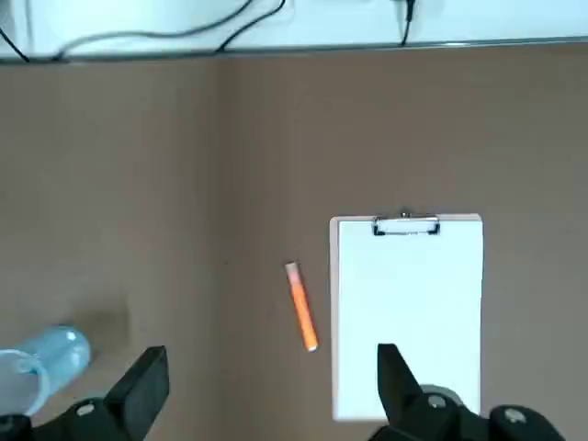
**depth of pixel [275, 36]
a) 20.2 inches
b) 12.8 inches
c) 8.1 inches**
a

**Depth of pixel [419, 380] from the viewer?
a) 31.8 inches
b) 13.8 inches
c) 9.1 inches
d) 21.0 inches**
d

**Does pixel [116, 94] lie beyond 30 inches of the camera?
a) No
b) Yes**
a

